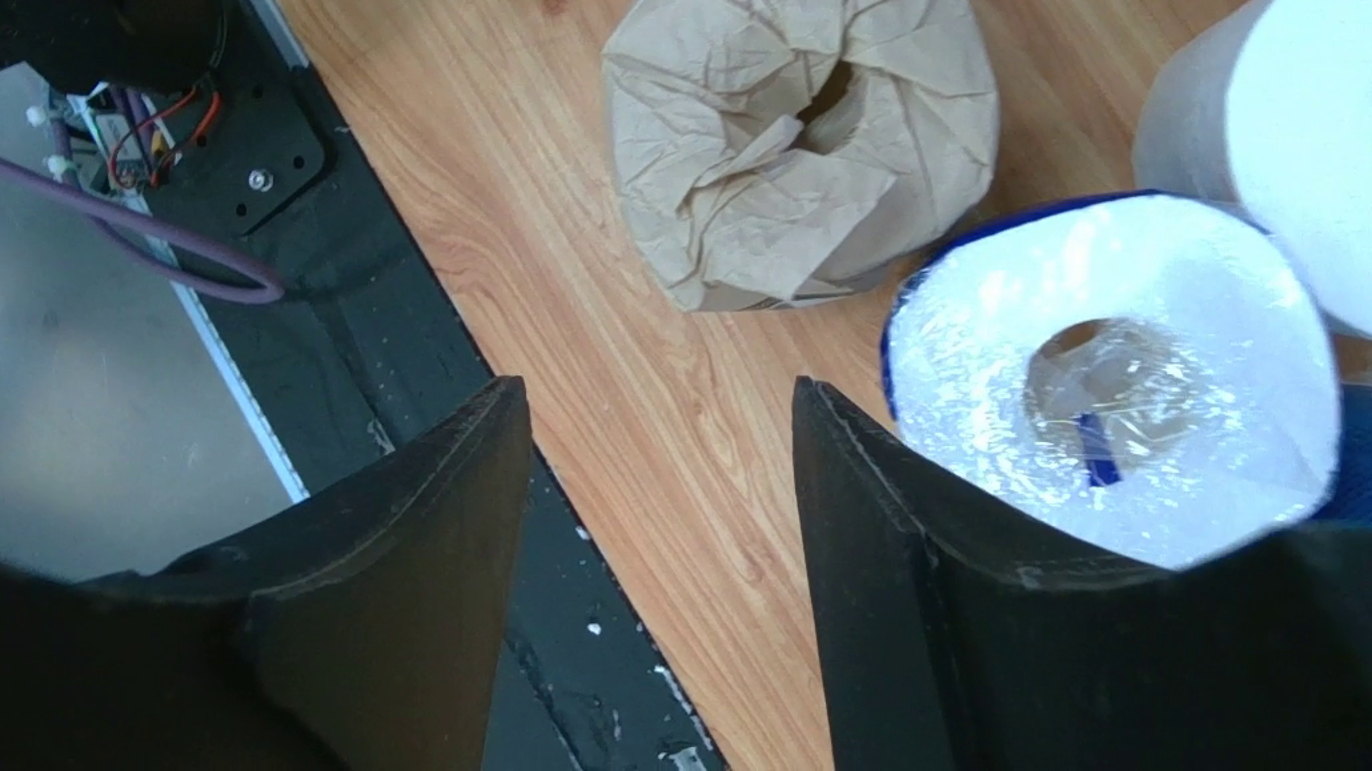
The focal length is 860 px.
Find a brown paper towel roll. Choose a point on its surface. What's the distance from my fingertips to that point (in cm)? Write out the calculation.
Where the fingertips would meet: at (656, 387), depth ≈ 14.9 cm
Brown paper towel roll: at (774, 207), depth ≈ 22.4 cm
Forward = object depth - fingertip depth = 22.4 - 14.9 = 7.5 cm
Right of the fingertips ≈ 3.0 cm
Down from the fingertips ≈ -3.8 cm
Total distance = sqrt(forward^2 + right^2 + down^2) = sqrt(7.5^2 + 3.0^2 + (-3.8)^2) = 8.9 cm
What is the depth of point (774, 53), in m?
0.235
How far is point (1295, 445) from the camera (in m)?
0.217
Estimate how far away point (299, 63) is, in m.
0.407
